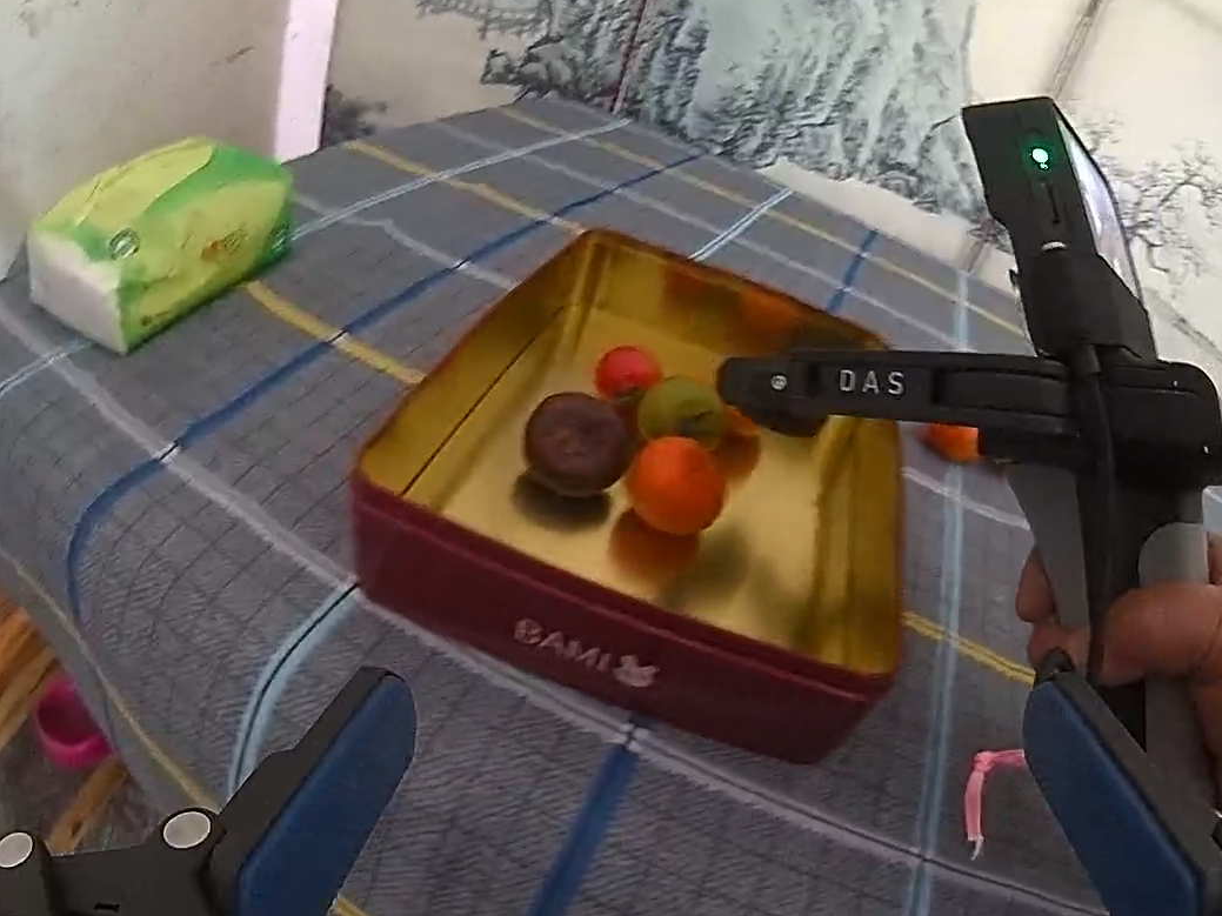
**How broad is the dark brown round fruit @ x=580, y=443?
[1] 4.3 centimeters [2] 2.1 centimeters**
1

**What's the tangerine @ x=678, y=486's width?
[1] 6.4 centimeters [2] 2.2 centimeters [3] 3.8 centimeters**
3

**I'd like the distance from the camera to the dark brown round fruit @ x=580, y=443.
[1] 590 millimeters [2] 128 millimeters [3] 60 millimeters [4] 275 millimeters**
4

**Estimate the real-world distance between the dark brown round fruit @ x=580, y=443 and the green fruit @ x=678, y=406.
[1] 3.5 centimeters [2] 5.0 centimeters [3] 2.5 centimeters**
2

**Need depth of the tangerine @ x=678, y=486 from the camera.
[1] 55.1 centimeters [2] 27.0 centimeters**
2

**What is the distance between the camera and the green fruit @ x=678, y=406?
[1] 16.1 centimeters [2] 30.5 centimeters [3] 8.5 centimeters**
2

